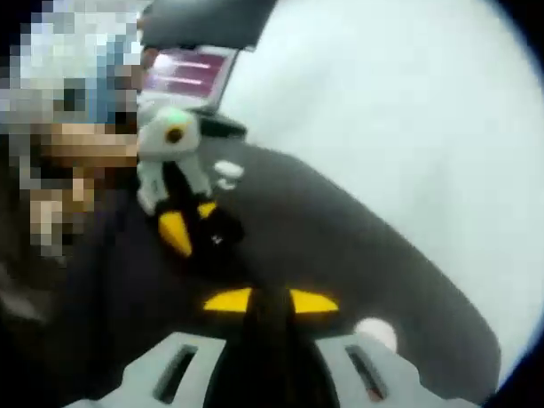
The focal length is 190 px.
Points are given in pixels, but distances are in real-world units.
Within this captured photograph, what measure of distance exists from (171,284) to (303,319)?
0.408 feet

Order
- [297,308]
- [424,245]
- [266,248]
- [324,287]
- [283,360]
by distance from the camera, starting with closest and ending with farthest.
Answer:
[297,308] < [283,360] < [324,287] < [266,248] < [424,245]

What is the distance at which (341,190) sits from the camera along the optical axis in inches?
24.92

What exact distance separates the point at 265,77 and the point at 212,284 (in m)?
1.524

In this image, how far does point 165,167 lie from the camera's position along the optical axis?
21.3 cm

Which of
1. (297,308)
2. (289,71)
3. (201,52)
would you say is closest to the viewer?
(297,308)

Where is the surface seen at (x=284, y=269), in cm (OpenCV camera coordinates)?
(1.4, 7.7, 20.9)

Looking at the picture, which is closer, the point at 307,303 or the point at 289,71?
the point at 307,303

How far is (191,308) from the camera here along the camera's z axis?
129mm

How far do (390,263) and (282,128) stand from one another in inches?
37.83

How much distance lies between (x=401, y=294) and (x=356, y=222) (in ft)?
0.717

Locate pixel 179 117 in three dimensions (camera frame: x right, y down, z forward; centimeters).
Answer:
(-11.0, -10.3, 18.7)

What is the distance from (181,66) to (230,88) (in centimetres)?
160.0

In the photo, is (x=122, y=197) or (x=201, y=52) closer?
(x=122, y=197)

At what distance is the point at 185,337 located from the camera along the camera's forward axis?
5.6cm

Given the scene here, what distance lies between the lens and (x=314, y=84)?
814 mm

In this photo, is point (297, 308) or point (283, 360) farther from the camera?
point (283, 360)

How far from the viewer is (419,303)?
20.6 cm

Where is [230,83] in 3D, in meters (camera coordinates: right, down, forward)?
(-0.534, -1.546, 2.003)

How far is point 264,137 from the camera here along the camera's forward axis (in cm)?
123.4

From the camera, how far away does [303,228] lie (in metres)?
0.312

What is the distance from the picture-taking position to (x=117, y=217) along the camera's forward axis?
17.5 cm

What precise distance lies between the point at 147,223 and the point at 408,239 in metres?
0.623
